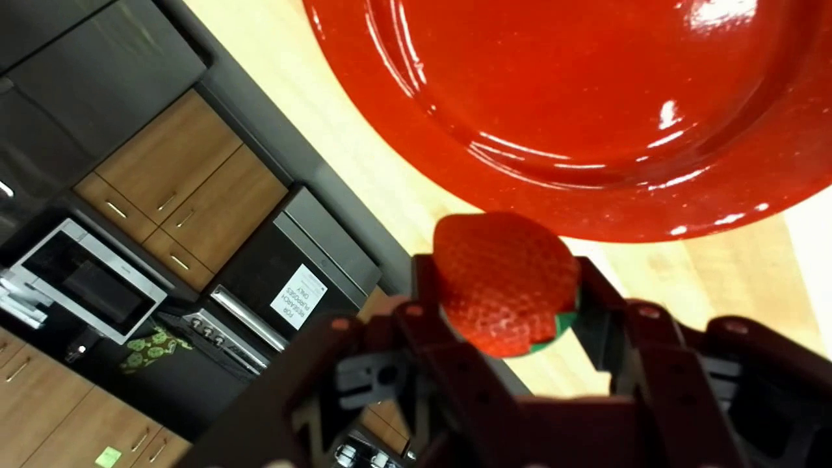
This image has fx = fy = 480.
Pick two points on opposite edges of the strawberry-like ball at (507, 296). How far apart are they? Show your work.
True span ≈ 4.8 cm
Opposite edges: (503, 212), (511, 357)
Span in the image = sqrt((511 - 503)^2 + (357 - 212)^2) = 145 px
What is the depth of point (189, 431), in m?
2.566
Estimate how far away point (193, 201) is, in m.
2.340
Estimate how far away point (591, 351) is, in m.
0.146
